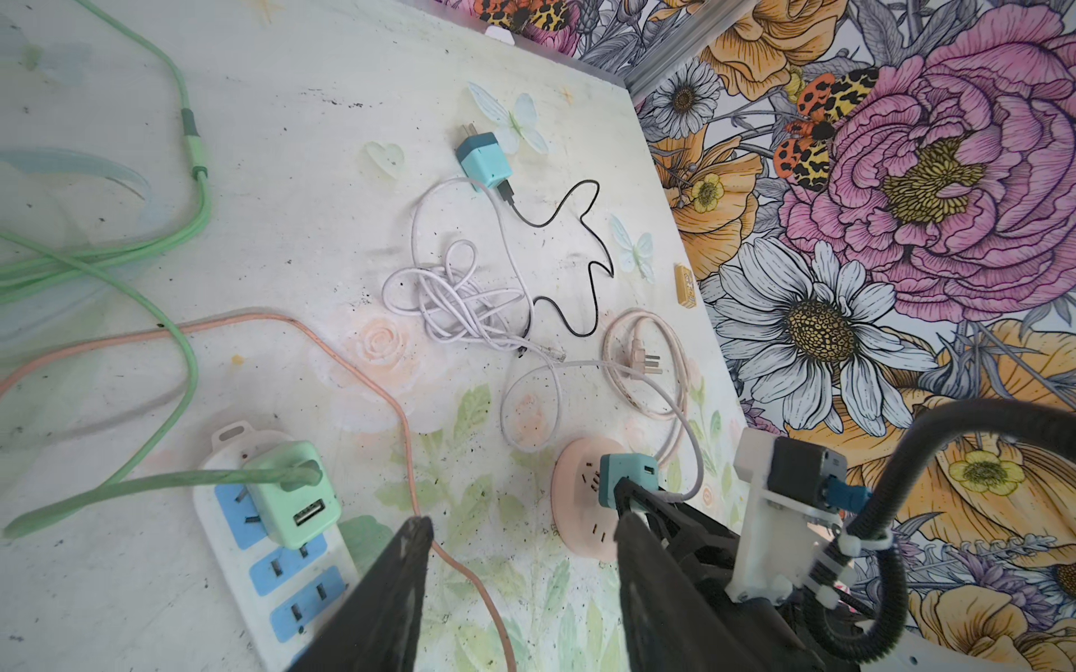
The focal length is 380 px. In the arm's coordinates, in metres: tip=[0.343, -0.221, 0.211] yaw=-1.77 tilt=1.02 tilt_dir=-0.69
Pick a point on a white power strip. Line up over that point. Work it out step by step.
White power strip: pixel (289, 586)
Going straight down, the gripper lands at: (330, 511)
Gap right in the image ≈ -0.020 m
Gap up in the image ≈ -0.031 m
Image right, in the arm's axes = (cos(yaw), sin(yaw)) = (cos(-1.77), sin(-1.77)) = (-0.198, -0.980)
Image up, in the arm's axes = (-sin(yaw), cos(yaw)) = (0.980, -0.198)
Move = gap right * image right + gap up * image up = -0.020 * (-0.198, -0.980) + (-0.031) * (0.980, -0.198) = (-0.026, 0.026) m
Goal = tip + move = (0.343, -0.221) + (-0.026, 0.026) = (0.317, -0.195) m
Length of the move = sqrt((-0.026)^2 + 0.026^2) = 0.037 m
Lined up to begin with (within 0.02 m)? 0.037 >= 0.02, so no
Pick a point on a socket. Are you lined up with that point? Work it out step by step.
Socket: pixel (584, 521)
Going straight down, the gripper lands at: (330, 511)
Gap right in the image ≈ 0.207 m
Gap up in the image ≈ -0.015 m
Image right, in the arm's axes = (cos(yaw), sin(yaw)) = (cos(-1.77), sin(-1.77)) = (-0.198, -0.980)
Image up, in the arm's axes = (-sin(yaw), cos(yaw)) = (0.980, -0.198)
Move = gap right * image right + gap up * image up = 0.207 * (-0.198, -0.980) + (-0.015) * (0.980, -0.198) = (-0.056, -0.200) m
Goal = tip + move = (0.343, -0.221) + (-0.056, -0.200) = (0.287, -0.421) m
Length of the move = sqrt((-0.056)^2 + (-0.200)^2) = 0.208 m
Lined up (within 0.02 m)? 0.208 >= 0.02, so no
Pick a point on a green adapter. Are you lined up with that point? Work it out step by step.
Green adapter: pixel (297, 509)
Going straight down, the gripper lands at: (330, 511)
Gap right in the image ≈ -0.031 m
Gap up in the image ≈ 0.005 m
Image right, in the arm's axes = (cos(yaw), sin(yaw)) = (cos(-1.77), sin(-1.77)) = (-0.198, -0.980)
Image up, in the arm's axes = (-sin(yaw), cos(yaw)) = (0.980, -0.198)
Move = gap right * image right + gap up * image up = -0.031 * (-0.198, -0.980) + 0.005 * (0.980, -0.198) = (0.011, 0.029) m
Goal = tip + move = (0.343, -0.221) + (0.011, 0.029) = (0.354, -0.192) m
Length of the move = sqrt(0.011^2 + 0.029^2) = 0.031 m
Lined up (within 0.02 m)? 0.031 >= 0.02, so no
